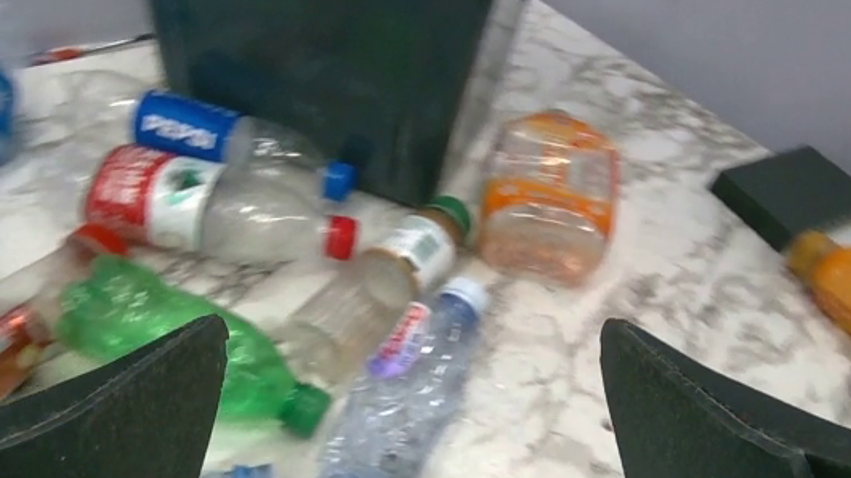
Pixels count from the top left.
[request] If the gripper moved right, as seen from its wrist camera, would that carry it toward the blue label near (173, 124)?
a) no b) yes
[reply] a
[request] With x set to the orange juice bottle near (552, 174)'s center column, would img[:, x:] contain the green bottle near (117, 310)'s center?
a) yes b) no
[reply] b
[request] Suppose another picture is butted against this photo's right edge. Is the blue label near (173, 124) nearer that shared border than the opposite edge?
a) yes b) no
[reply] b
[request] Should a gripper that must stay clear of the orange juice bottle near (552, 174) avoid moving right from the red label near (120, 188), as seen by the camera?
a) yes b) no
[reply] a
